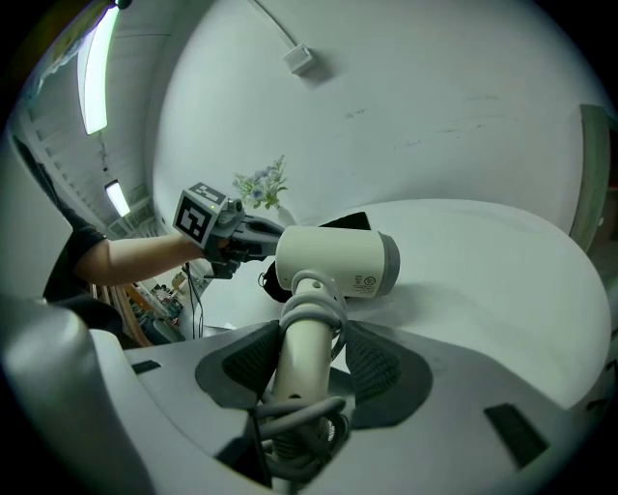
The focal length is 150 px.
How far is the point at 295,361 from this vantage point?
8.3 cm

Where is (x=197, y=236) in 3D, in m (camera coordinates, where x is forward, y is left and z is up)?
(0.176, 0.161, 0.018)

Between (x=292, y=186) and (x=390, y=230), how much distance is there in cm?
47.9

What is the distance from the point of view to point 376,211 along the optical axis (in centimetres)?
46.1

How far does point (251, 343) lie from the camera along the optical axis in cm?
7.2

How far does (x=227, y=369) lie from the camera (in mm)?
51

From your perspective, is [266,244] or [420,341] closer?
[420,341]

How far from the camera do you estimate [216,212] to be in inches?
6.45

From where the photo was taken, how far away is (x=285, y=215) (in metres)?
0.627

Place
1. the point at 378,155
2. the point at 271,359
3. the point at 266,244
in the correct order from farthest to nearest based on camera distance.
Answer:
1. the point at 378,155
2. the point at 266,244
3. the point at 271,359

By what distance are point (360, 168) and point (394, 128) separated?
0.589 ft

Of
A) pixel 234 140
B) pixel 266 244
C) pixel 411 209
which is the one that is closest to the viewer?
pixel 266 244

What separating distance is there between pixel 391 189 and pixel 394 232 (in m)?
0.236

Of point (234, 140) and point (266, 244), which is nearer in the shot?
point (266, 244)

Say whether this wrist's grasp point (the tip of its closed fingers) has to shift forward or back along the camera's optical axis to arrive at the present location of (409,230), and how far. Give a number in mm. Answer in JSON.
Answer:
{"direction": "forward", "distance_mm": 204}

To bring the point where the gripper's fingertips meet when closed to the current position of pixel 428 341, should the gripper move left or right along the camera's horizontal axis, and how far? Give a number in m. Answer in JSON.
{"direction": "right", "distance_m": 0.071}

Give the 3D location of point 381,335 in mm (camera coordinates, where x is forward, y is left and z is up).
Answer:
(75, -43, -53)

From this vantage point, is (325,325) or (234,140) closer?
(325,325)

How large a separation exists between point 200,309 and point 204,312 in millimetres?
49

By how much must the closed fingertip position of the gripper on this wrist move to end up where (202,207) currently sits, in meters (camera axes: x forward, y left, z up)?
(0.052, 0.133, 0.106)

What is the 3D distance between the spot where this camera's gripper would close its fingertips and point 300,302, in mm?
12

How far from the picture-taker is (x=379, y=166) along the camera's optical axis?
1.450 ft

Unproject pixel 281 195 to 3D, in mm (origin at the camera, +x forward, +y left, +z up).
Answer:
(694, 147, 264)

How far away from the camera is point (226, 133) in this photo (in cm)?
58.9

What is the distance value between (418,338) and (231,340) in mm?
106

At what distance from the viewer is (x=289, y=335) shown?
9.8 centimetres

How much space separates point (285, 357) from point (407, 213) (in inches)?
17.59
